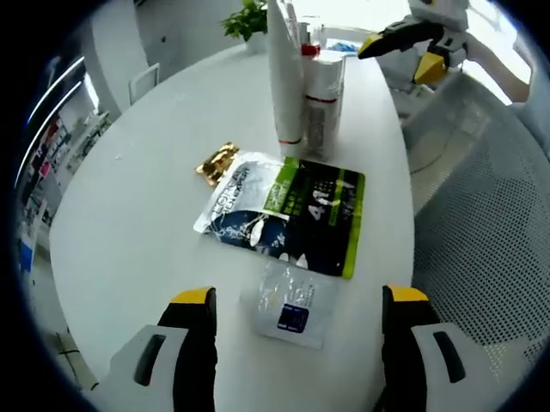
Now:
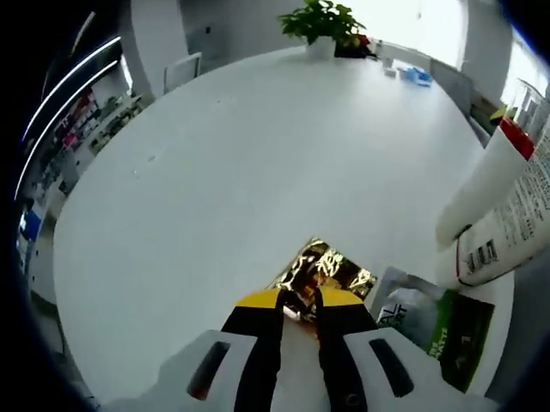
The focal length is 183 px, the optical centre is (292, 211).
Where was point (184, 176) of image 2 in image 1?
[149, 145]
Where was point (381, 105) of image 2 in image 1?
hidden
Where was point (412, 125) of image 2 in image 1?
hidden
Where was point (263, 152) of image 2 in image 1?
[192, 121]
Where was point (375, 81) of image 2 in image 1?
hidden
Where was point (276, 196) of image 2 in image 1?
[194, 138]
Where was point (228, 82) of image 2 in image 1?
[180, 85]
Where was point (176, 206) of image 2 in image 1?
[144, 159]
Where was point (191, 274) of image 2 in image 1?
[148, 183]
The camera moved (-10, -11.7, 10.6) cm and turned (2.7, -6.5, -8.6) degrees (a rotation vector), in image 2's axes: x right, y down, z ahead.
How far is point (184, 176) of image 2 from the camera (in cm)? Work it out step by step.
Same point in image 1: (149, 145)
Lens distortion: too large to triangulate
Estimated depth ≈ 20.3 cm
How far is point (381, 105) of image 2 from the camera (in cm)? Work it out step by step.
Same point in image 1: hidden, so can't triangulate
Estimated depth ≈ 29.2 cm
